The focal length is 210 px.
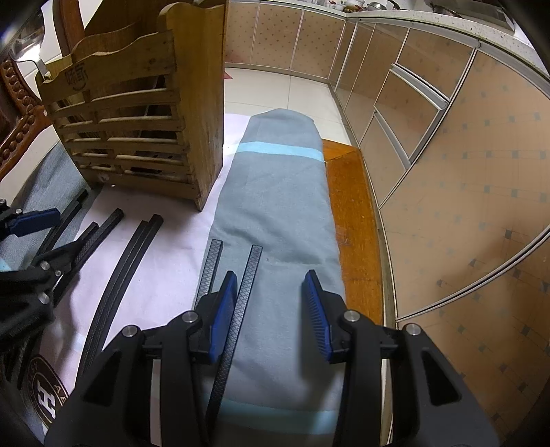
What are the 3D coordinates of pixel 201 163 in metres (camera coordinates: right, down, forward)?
(-0.047, -0.040, 0.131)

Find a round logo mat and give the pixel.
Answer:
[45,395]

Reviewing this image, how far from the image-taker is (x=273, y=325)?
0.108 metres

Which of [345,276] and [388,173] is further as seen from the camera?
[388,173]

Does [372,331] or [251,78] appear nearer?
[372,331]

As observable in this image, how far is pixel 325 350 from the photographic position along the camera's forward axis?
0.217 feet

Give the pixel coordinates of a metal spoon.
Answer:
(28, 38)

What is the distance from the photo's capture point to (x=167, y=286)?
0.117 metres

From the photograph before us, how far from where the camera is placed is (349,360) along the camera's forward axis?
5.8cm

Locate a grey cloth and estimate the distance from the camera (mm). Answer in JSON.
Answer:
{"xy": [282, 193], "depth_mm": 161}

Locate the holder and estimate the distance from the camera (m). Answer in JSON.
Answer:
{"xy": [138, 120], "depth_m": 0.090}

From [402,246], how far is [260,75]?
1.740 meters

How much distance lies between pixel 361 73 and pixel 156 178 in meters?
1.253

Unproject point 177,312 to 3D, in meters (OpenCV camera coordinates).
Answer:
(-0.056, 0.053, 0.108)

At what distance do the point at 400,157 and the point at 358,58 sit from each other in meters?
0.862

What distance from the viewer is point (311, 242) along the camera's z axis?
140 mm

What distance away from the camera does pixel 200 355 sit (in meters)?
0.060

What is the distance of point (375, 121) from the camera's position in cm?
75.8

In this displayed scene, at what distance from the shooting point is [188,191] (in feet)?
0.452

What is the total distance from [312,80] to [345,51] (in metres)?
0.566

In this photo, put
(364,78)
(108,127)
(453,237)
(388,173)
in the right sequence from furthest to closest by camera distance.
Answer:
(364,78), (388,173), (453,237), (108,127)
